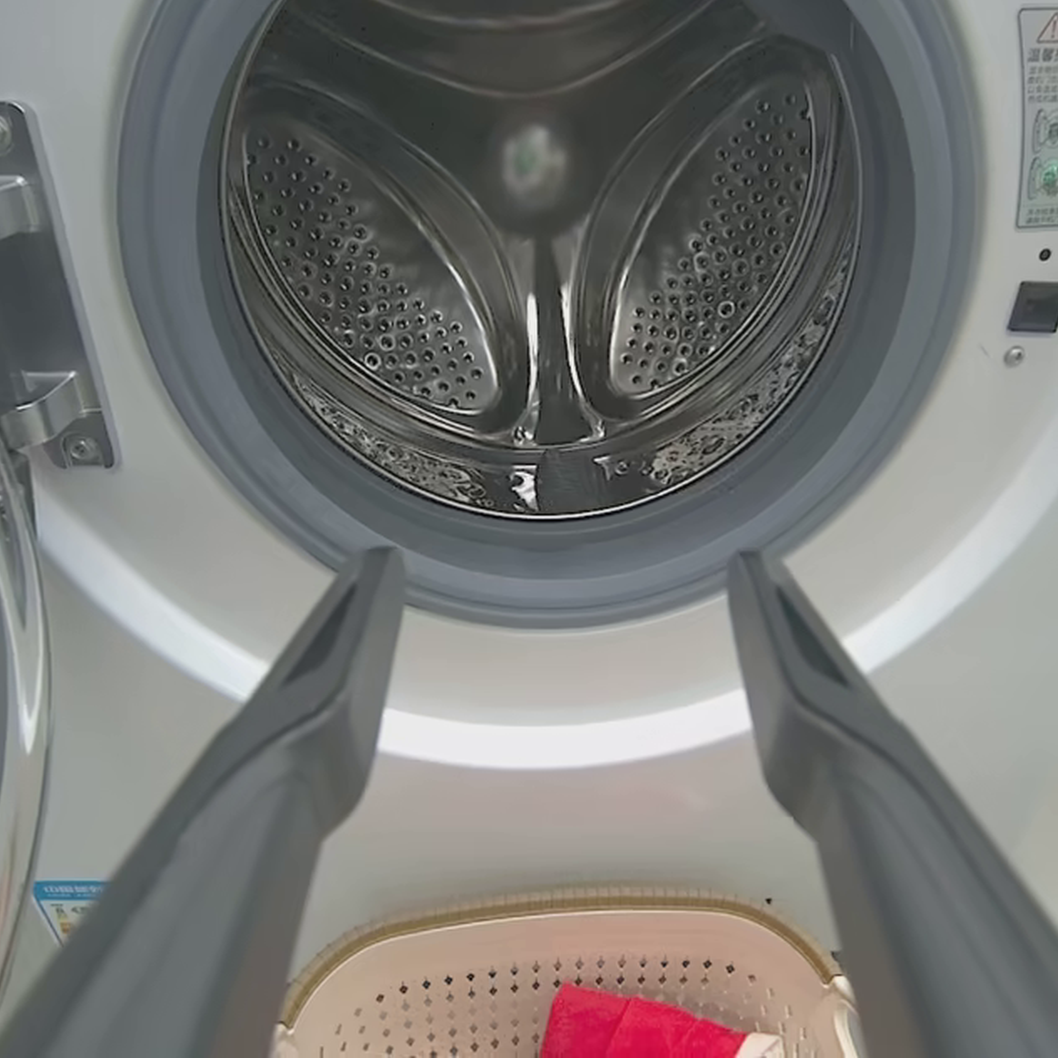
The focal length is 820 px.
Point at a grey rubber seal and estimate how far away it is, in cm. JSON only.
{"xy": [501, 570], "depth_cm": 34.7}
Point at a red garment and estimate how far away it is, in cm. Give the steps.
Location: (650, 1022)
Edge pixels: (548, 1021), (712, 1021)
Size in the image = 712 - 548 = 164 px
Real size ≈ 7.6 cm
Depth = focal length × real size / size in the image = 820 × 7.6 / 164 = 38.0 cm
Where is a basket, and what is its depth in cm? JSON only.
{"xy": [434, 985], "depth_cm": 38.5}
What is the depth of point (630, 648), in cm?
36.4
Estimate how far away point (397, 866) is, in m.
0.396
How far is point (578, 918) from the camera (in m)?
0.385
